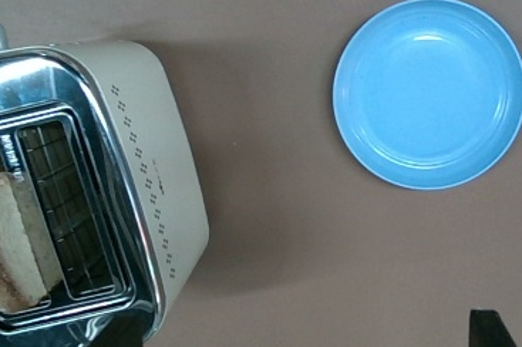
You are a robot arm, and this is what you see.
> Suppose a half-photo thumbnail must include the slice at (6, 239). Which half, right or left, should it show?
left
> If someone wants the gripper to touch the toaster at (78, 121), which way, left or right, should they move it in the camera's view?
left
> If a printer prints this photo starting from its top edge, which of the toaster at (78, 121) or the slice at (6, 239) gets printed first?
the toaster
> If you push the toaster at (78, 121) toward the centre of the photo, on which side of it are you, left or right?
left
